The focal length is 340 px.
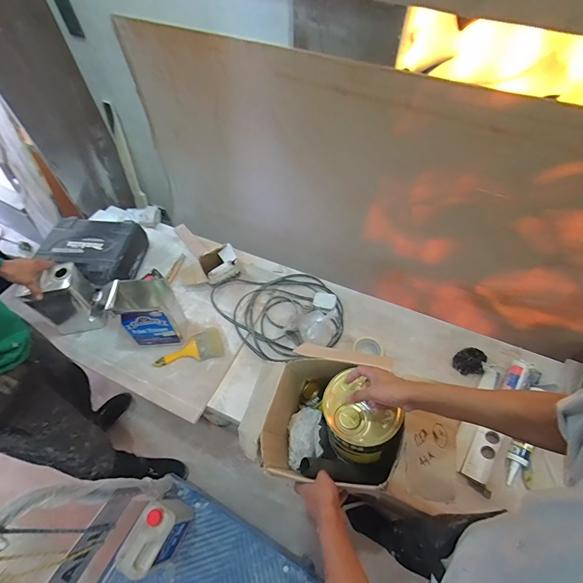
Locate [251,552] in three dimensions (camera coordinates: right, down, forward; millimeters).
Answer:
(-132, 852, 1108)

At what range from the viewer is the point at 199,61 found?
1.037m

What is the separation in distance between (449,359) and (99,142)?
1.664m

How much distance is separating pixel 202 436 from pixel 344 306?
84.9 cm

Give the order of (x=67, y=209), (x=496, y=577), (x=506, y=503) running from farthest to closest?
(x=67, y=209) > (x=506, y=503) > (x=496, y=577)

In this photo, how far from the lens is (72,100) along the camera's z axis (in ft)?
4.327

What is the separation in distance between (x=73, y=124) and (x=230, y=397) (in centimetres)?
125.1

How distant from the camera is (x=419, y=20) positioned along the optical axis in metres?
0.695

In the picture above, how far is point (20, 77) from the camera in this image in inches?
45.17

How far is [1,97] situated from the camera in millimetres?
1155

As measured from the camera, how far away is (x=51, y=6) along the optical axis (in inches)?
43.11

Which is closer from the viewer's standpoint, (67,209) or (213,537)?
(213,537)

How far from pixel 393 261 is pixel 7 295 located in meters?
1.311

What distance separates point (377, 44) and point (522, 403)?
800mm

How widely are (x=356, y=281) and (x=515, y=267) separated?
579 mm

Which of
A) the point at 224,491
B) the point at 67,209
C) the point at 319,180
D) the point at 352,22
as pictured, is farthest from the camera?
the point at 67,209

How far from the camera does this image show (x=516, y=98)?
0.760 meters

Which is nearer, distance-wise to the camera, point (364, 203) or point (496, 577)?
point (496, 577)

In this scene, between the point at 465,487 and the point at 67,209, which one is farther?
the point at 67,209

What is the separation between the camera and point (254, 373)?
1.116 m

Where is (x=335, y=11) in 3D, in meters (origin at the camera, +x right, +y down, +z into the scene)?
(0.098, -0.630, 0.765)

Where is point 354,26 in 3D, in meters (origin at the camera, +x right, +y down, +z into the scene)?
(0.144, -0.603, 0.774)

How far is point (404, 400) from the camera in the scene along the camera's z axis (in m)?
0.583
